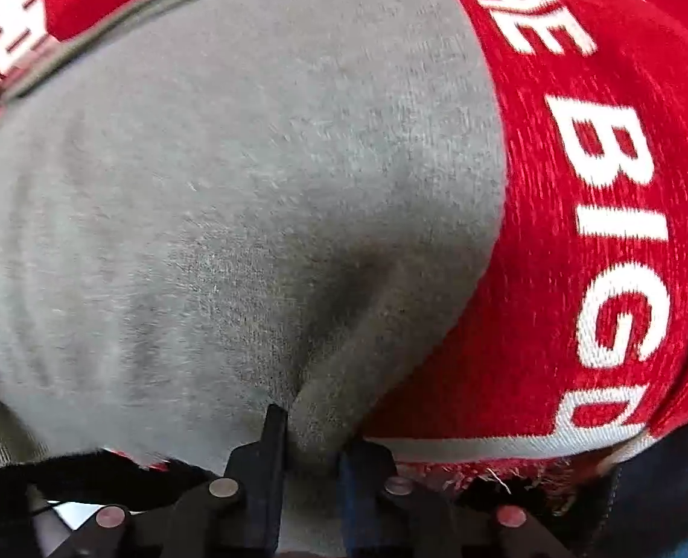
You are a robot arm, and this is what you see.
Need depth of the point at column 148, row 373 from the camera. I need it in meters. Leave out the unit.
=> 0.110
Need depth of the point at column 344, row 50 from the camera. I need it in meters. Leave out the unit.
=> 0.109
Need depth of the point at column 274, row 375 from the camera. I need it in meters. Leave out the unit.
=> 0.103
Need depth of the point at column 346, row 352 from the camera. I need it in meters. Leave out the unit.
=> 0.095
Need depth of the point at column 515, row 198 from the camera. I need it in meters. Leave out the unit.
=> 0.092
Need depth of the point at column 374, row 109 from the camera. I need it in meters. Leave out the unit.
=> 0.102
